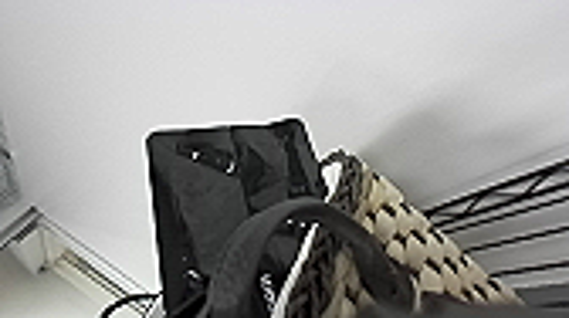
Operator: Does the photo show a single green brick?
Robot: Nope.
Operator: Where in the image do you see the weave, and how far from the camera (in centimeters)? Not visible? Then just say "None".
Robot: (408,238), 18.6cm
Operator: How far is it from pixel (343,32) over to pixel (89,211)?
Robot: 97.9cm.
Operator: Tell me how far into the scene the pale wall at (255,59) sits, measured from the camera. Not visible? Then just say "None".
Robot: 34.8cm.
Operator: For this image, determine the depth of pixel (276,28).
Robot: 31.4cm.
